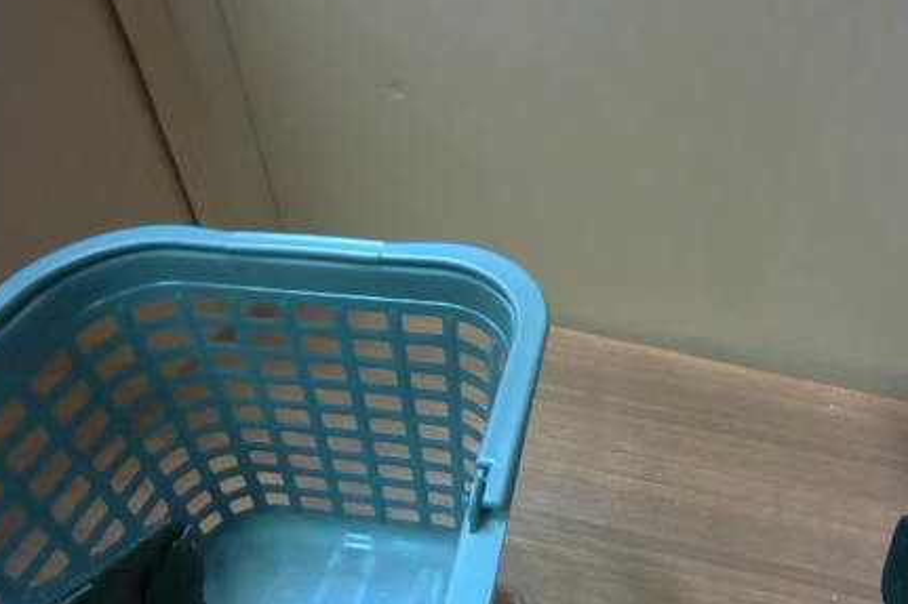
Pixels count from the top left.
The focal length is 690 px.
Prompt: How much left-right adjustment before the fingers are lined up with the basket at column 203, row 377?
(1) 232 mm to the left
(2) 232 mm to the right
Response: 1

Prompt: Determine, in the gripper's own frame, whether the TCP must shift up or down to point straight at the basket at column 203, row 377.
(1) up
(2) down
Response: 2

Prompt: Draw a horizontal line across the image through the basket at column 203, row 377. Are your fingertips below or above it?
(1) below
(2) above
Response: 1

